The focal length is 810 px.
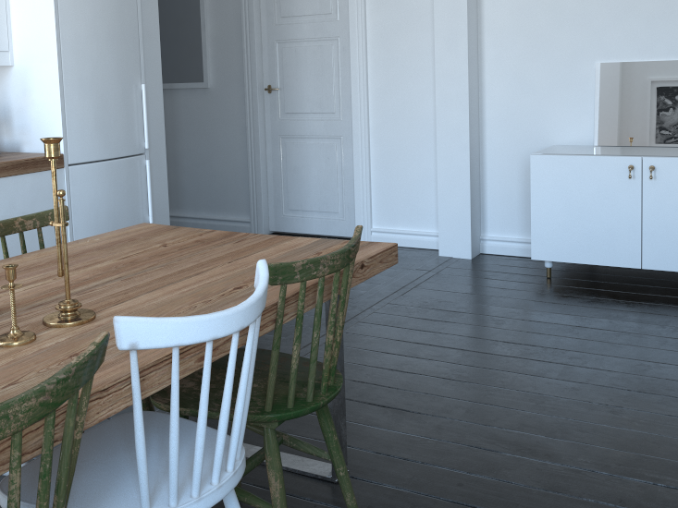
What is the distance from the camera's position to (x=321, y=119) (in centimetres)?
593

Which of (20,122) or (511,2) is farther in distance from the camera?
(511,2)

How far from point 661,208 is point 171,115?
12.7ft

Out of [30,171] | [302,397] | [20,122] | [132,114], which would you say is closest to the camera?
[302,397]

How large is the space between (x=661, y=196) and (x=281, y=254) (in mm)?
2721

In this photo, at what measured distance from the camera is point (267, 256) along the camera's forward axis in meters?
2.39

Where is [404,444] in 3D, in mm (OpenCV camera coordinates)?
(217, 628, 2814)

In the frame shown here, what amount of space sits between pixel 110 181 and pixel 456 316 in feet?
6.38

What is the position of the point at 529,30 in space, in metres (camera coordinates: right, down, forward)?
(1.20, -1.41, 5.02)

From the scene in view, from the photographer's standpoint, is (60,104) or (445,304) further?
(445,304)

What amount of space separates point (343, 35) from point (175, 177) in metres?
1.91

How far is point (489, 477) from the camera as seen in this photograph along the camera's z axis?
259cm

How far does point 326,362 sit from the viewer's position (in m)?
2.07

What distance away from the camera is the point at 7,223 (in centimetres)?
257

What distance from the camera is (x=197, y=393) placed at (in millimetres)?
2123

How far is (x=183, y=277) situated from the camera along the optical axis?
2.18 meters

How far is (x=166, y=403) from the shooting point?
2.07 meters

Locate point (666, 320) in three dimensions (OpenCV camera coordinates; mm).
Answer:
(1572, 311, 4012)

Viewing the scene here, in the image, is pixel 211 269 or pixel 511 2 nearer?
pixel 211 269

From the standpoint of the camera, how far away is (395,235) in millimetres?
5774

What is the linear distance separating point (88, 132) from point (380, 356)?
6.21ft

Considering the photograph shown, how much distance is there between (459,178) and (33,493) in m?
3.97

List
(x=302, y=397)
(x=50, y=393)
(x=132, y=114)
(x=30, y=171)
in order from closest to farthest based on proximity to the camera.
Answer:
(x=50, y=393), (x=302, y=397), (x=30, y=171), (x=132, y=114)
